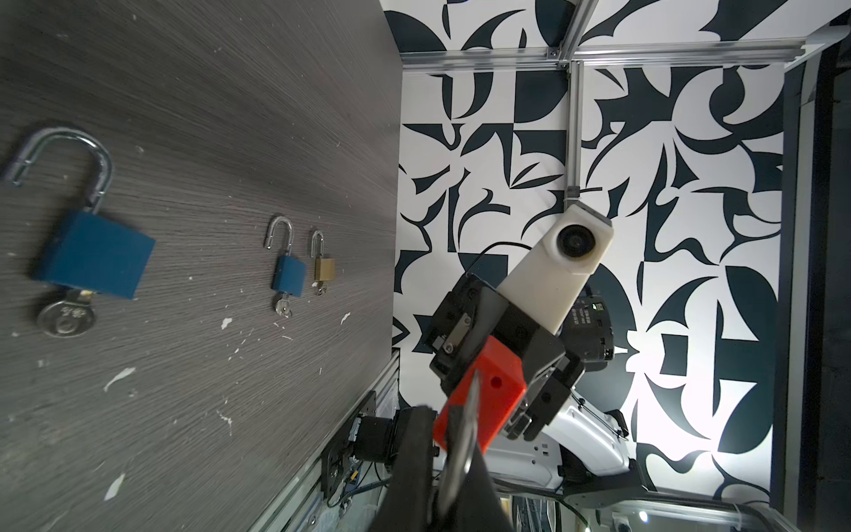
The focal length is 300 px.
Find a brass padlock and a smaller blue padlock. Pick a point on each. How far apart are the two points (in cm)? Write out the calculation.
Brass padlock: at (323, 263), depth ~ 38.9 cm
Smaller blue padlock: at (288, 281), depth ~ 31.2 cm
Offset across the image ~ 1.8 cm
Depth offset = 38.9 - 31.2 = 7.7 cm
Distance = sqrt(offset across the image**2 + depth offset**2) = sqrt(1.8**2 + 7.7**2) = 7.9 cm
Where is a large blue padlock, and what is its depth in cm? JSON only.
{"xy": [95, 256], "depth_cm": 15.2}
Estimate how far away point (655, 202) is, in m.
0.74
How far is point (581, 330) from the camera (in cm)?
25.9
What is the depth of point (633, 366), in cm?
74.5
